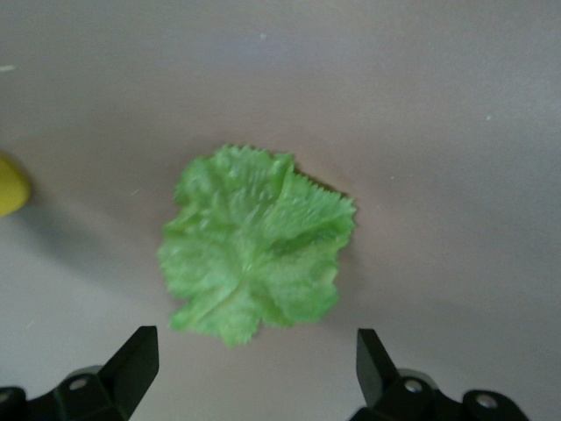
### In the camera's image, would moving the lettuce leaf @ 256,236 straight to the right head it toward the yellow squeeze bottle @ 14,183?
no

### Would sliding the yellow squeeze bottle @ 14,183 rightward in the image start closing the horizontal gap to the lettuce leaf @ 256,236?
yes

